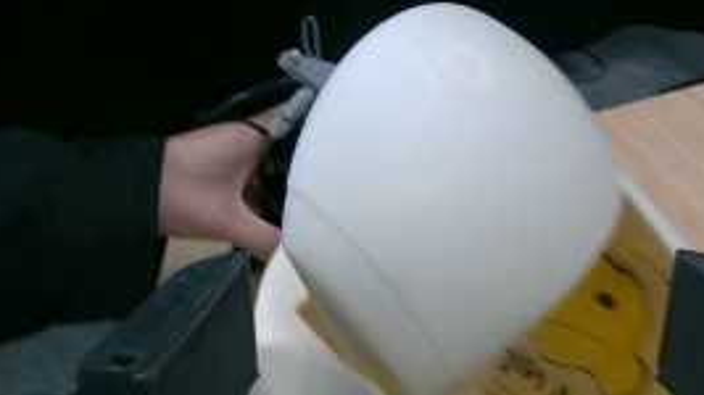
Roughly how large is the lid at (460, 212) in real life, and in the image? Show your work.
Actual span ~ 6.7 cm
Edge pixels: (328, 80), (553, 305)
Apparent span = sqrt((553 - 328)**2 + (305 - 80)**2) = 318 px
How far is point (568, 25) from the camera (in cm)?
154.0
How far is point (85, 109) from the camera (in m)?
1.080
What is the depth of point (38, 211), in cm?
25.8
